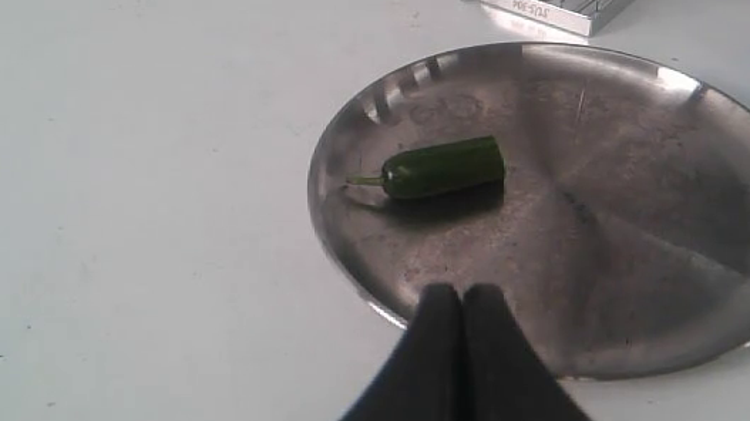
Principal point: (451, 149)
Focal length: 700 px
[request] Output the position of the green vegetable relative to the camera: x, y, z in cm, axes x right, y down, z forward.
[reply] [-0.2, 0.9, 35.8]
